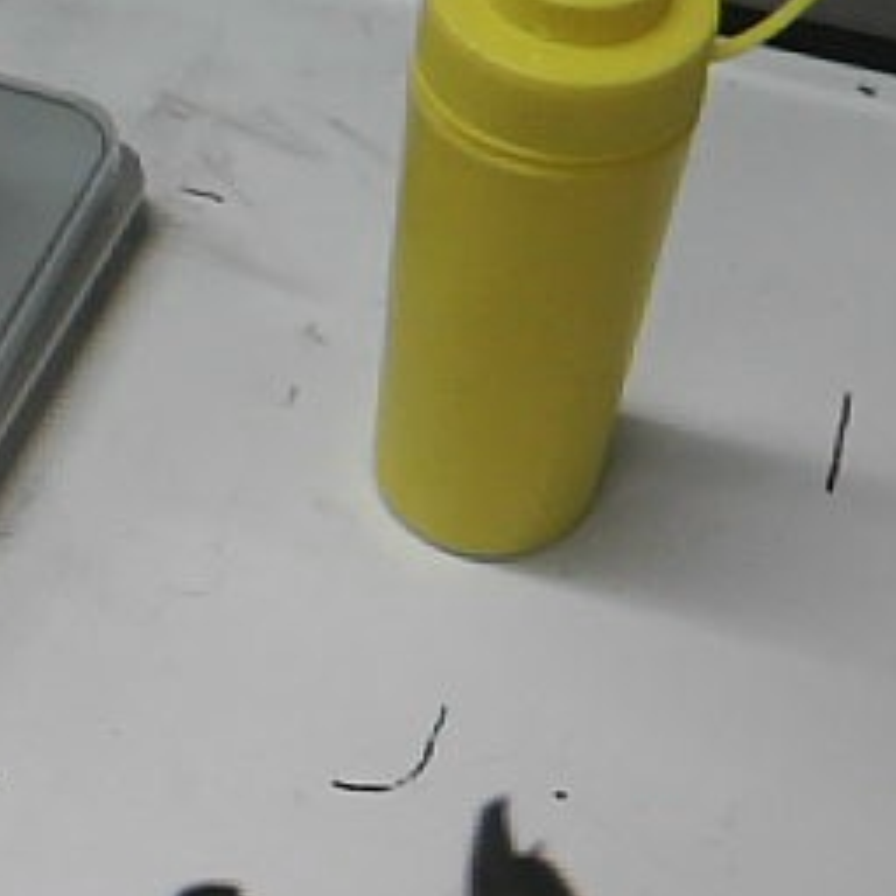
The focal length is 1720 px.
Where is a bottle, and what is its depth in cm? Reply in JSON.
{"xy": [572, 8], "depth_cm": 33.1}
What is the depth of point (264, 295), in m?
0.52
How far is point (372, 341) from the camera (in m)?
0.51
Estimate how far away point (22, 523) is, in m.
0.47
